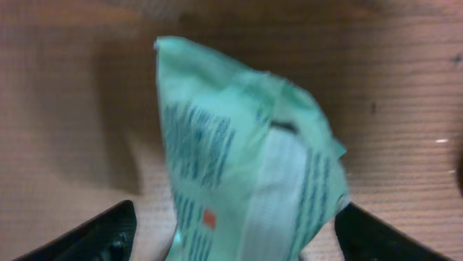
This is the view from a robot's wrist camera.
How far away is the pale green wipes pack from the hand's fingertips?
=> Approx. 4.4 cm
